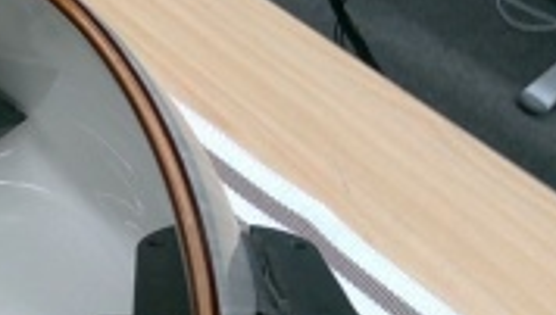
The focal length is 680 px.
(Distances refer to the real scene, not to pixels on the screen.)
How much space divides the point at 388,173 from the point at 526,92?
1.41 m

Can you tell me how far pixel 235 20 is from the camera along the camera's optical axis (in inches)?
16.94

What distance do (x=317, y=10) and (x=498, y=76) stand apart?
459 mm

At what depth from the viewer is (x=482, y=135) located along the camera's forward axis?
1.57m

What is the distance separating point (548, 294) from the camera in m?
0.35

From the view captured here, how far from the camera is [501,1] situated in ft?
6.60

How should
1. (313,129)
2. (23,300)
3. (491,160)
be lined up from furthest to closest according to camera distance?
1. (491,160)
2. (313,129)
3. (23,300)

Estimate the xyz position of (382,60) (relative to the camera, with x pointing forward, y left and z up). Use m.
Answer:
(1.656, -0.229, 0.216)

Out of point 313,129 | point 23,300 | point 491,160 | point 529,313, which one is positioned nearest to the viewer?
point 23,300

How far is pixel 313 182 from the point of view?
352 millimetres

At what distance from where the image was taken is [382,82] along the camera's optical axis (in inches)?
17.03

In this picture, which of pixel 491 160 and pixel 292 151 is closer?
pixel 292 151

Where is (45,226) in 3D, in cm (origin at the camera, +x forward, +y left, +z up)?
(12.9, 4.6, -1.3)

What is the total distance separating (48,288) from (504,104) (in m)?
1.65

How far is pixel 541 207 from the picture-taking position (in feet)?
1.30

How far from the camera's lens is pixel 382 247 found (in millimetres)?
337

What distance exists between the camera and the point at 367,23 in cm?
173.7

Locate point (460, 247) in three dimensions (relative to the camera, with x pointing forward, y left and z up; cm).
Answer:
(35.4, -8.9, -4.6)

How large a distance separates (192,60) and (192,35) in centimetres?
2.4

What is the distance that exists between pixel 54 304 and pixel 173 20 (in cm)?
30.2

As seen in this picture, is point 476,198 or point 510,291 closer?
point 510,291

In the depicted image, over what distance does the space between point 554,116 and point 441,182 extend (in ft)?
4.70
